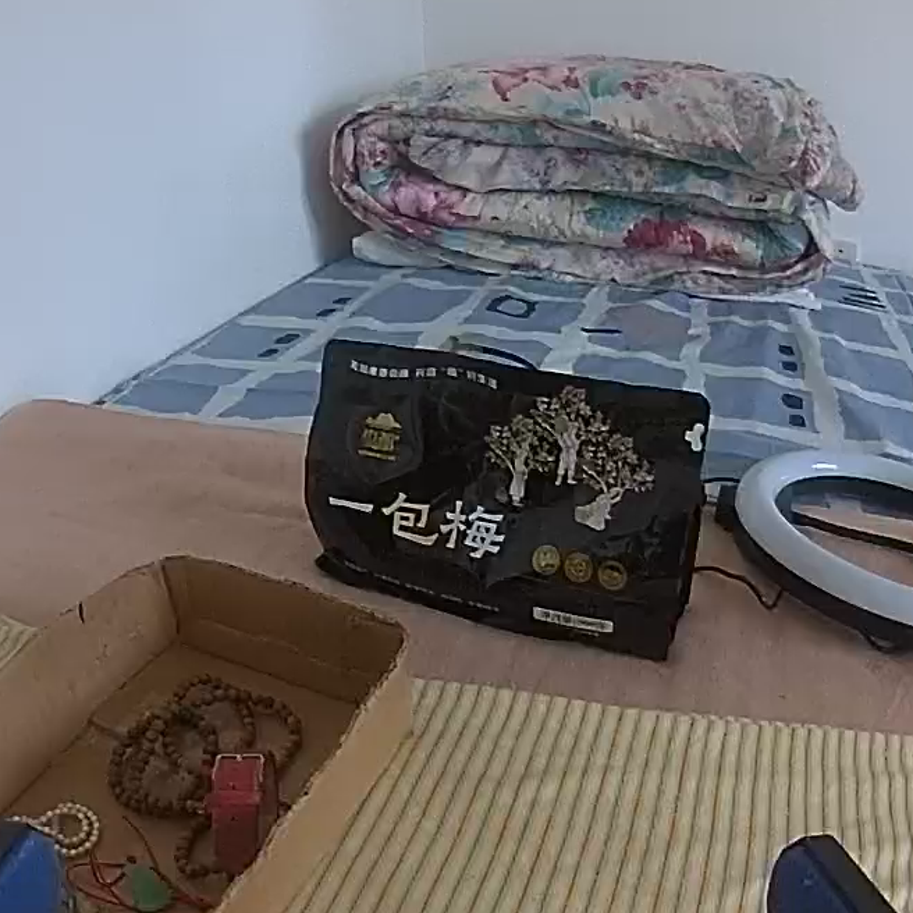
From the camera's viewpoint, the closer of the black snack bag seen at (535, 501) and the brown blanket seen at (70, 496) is the black snack bag.
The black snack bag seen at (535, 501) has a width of 152 millimeters.
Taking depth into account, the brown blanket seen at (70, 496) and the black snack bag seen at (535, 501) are 387 millimeters apart.
